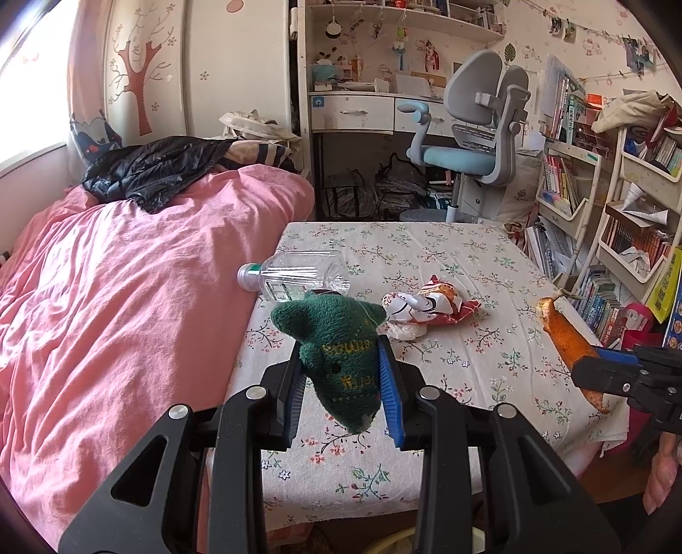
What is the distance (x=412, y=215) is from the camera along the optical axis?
1215 mm

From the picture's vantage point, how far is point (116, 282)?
0.860ft

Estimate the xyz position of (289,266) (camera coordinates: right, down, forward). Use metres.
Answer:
(-0.056, -0.013, 0.293)

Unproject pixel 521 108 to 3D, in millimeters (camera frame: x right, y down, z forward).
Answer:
(615, -569, 586)

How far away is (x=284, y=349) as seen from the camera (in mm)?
276

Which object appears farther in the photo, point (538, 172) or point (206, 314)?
point (538, 172)

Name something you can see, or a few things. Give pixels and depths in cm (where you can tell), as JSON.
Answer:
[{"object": "white crumpled tissue", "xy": [405, 330], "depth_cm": 28.4}, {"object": "floral table", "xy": [469, 375], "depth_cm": 24.0}, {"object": "clear plastic bottle", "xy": [294, 275]}, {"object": "pink bed", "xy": [128, 298], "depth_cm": 24.5}, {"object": "grey-blue chair", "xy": [478, 119], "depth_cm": 70.0}, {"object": "black jacket", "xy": [162, 171], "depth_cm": 64.4}]

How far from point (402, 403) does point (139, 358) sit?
255 mm

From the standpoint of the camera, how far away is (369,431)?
197 millimetres

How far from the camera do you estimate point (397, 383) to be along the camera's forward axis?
85 millimetres

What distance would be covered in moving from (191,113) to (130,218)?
0.94 metres

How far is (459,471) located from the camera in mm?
45

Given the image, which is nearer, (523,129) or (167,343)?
(167,343)

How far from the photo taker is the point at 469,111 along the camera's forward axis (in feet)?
2.25

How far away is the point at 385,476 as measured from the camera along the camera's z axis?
0.16 metres

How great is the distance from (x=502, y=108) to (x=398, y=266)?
0.72m

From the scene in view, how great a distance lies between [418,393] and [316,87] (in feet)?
4.53

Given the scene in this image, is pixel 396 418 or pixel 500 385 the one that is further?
pixel 500 385
